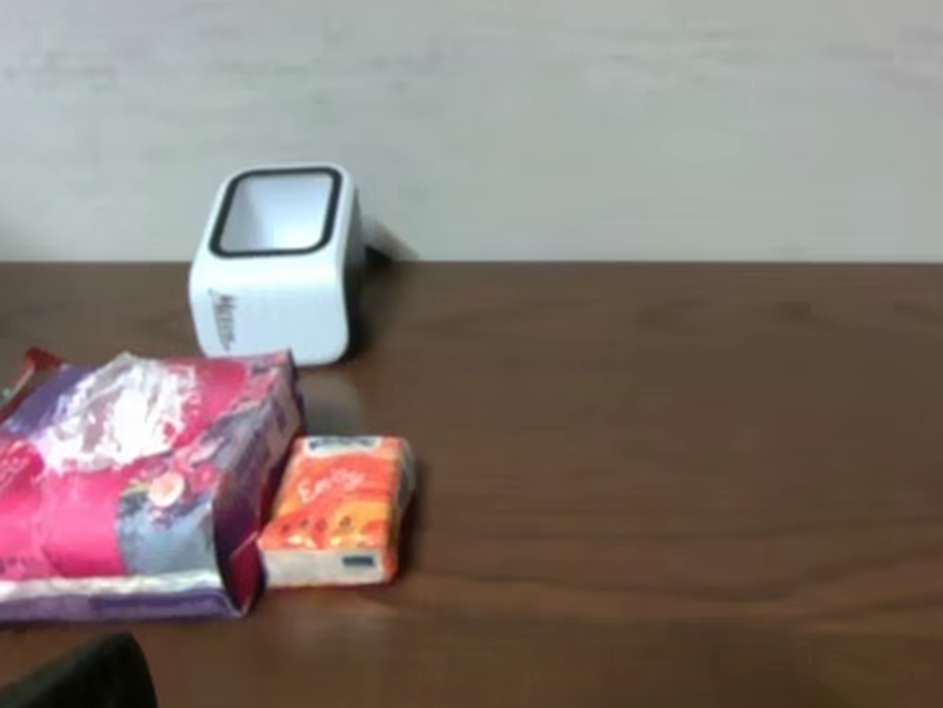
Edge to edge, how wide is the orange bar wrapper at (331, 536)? 52 mm
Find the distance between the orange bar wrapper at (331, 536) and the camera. 323 mm
